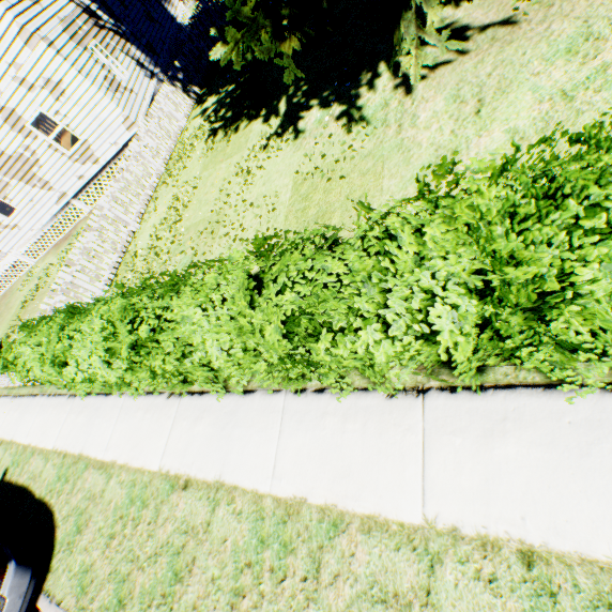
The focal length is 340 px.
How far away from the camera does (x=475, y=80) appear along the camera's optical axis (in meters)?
5.05

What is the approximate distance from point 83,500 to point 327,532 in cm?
492

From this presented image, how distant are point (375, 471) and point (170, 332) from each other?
2542 millimetres

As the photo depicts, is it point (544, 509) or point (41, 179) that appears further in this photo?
point (41, 179)

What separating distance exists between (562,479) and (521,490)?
0.30 m

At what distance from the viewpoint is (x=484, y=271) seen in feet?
6.68

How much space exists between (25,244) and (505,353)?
2142 cm

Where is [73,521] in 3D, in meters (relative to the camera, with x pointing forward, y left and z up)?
(5.93, 3.90, -3.61)

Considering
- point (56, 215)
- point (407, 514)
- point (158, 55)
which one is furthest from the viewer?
point (158, 55)

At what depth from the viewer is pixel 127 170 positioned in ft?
36.0

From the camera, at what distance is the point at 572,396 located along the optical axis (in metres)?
2.64

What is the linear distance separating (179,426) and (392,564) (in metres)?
3.67

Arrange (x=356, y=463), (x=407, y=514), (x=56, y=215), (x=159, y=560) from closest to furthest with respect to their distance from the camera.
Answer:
(x=407, y=514), (x=356, y=463), (x=159, y=560), (x=56, y=215)

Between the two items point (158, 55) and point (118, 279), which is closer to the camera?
point (118, 279)

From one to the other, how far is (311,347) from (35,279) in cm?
1831

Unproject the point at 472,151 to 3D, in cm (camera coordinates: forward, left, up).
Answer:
(451, -224, 209)

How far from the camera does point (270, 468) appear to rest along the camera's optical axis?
4.11 metres

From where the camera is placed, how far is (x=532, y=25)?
16.0 ft

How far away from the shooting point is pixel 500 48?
5046mm

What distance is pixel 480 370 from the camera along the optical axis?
10.5ft

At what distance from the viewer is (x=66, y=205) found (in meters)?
15.9

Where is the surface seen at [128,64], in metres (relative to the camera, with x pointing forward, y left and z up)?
(14.97, 7.75, 10.61)
